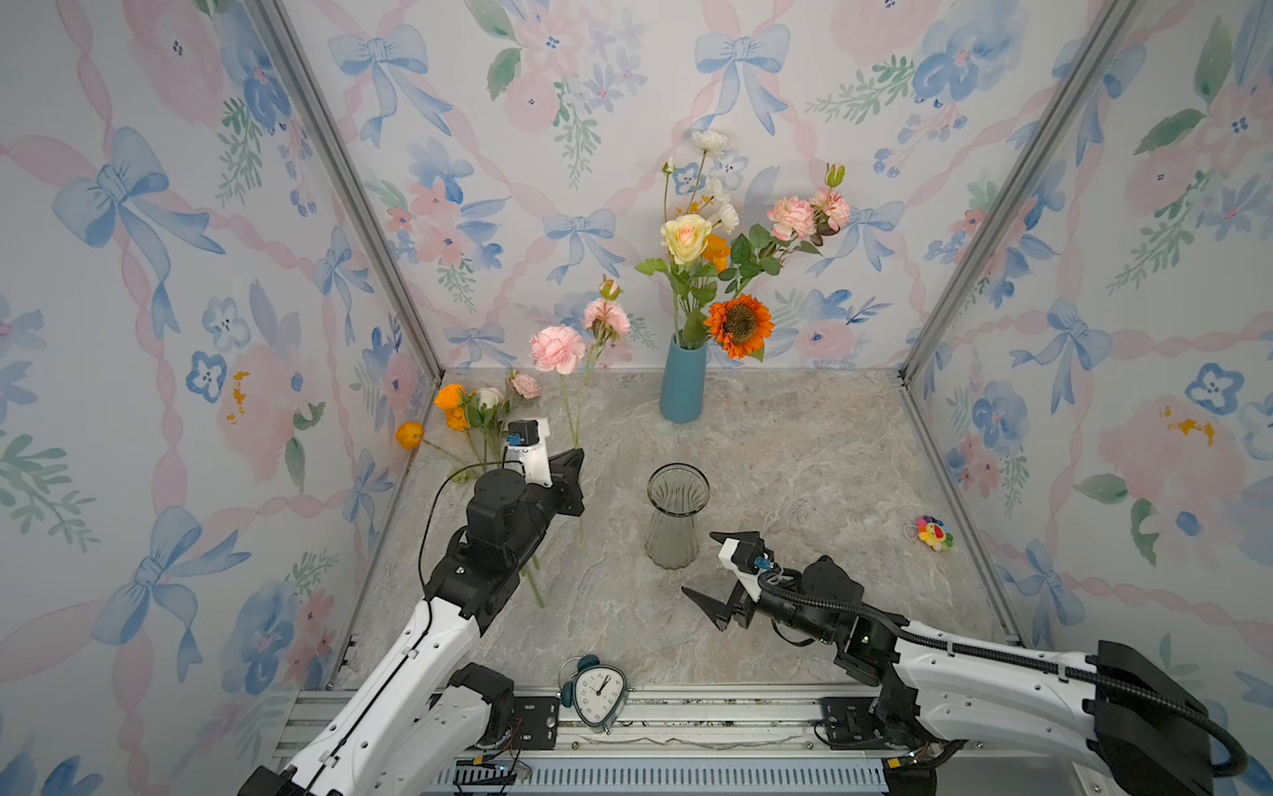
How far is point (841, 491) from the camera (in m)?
1.027
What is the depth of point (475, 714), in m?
0.623
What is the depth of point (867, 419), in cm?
114.5
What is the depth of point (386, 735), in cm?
43.4
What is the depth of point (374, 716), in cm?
43.8
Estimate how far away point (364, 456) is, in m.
0.965
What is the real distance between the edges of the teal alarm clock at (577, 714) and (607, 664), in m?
0.080
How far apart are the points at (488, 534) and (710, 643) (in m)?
0.483
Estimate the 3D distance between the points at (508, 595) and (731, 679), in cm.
44.6
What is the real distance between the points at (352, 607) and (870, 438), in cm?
111.3
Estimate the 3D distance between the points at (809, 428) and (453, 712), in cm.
87.6
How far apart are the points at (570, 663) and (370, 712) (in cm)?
38.4
